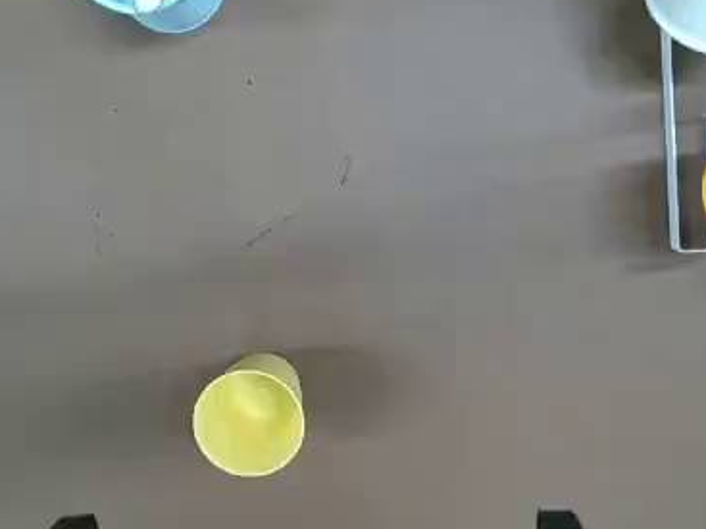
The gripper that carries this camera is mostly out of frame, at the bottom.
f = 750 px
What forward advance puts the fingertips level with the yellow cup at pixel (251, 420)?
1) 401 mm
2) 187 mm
1)
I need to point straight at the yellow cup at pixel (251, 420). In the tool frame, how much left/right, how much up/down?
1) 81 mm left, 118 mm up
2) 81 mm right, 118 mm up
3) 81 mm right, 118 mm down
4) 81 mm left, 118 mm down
4)
